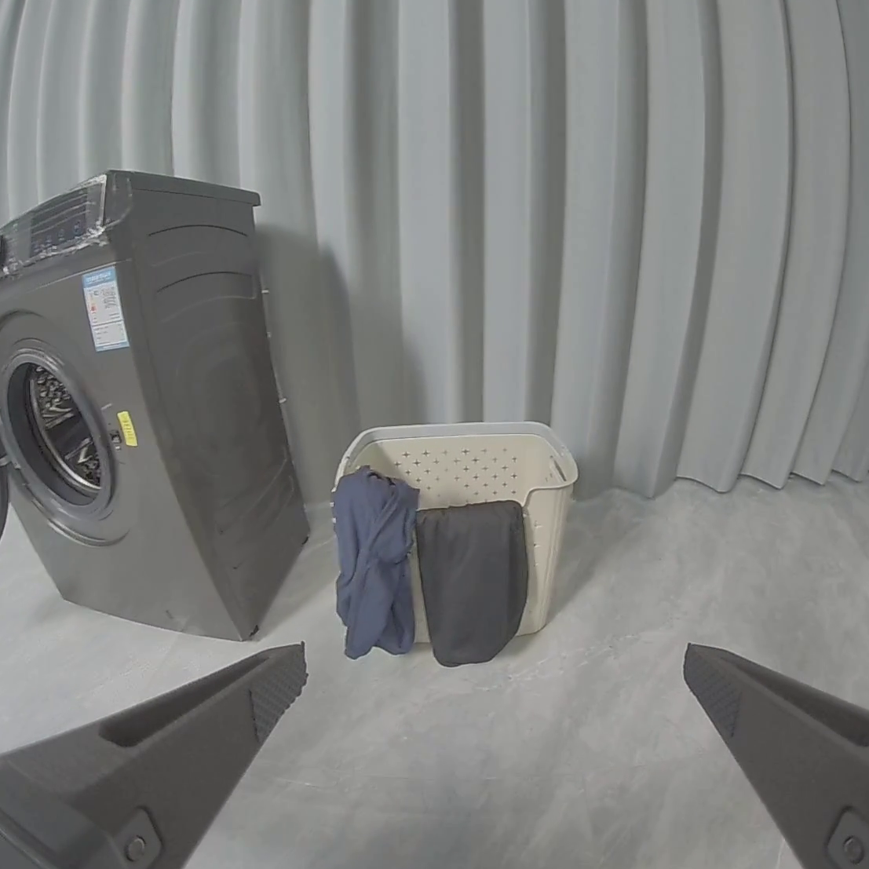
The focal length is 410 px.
Please work out how wide the navy garment at <375, 563> is. Round it.
Answer: 4 inches
Camera-to-black garment at <471, 578> range? Round it.
Answer: 23 inches
Would the black garment at <471, 578> go between two walls 20 inches apart? Reply YES or NO.
Answer: YES
I'd like the distance from the camera to the cream laundry basket. Round it.
Answer: 33 inches
What's the camera's distance to the navy garment at <375, 563>? Round it.
Answer: 21 inches
The grey washing machine — depth? Round it.
Answer: 22 inches
